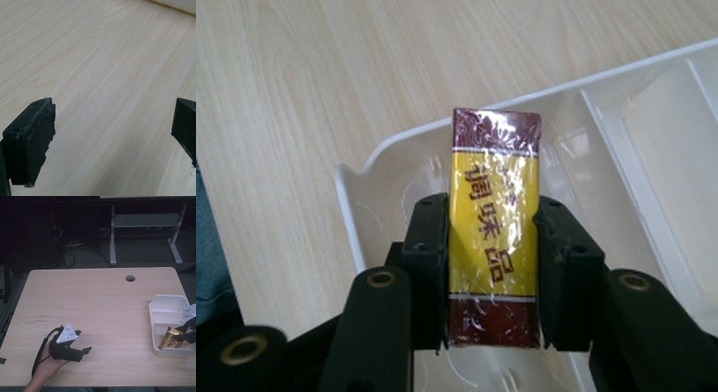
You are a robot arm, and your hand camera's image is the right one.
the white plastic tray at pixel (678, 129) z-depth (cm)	19
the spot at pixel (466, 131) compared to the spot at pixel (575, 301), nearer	spot at pixel (575, 301)
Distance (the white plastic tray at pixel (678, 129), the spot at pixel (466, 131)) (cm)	15
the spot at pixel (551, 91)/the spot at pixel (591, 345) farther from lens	spot at pixel (551, 91)
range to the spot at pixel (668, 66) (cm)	18
